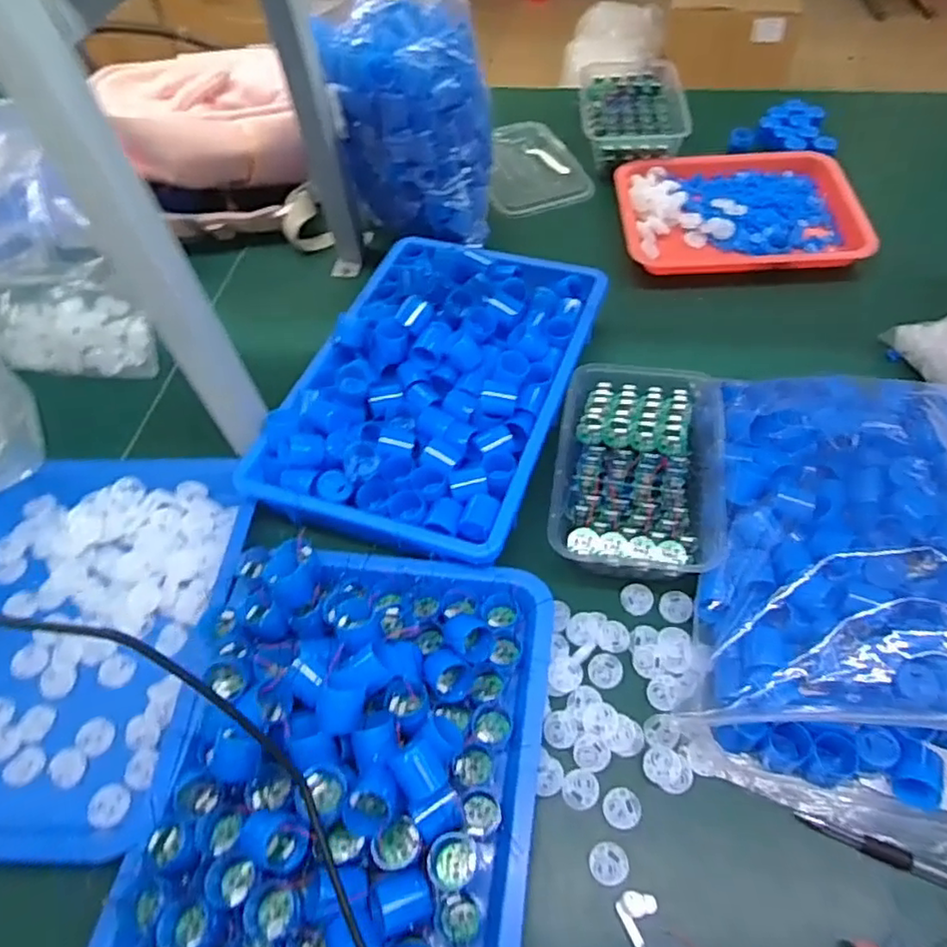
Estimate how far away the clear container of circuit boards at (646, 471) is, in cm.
58.7
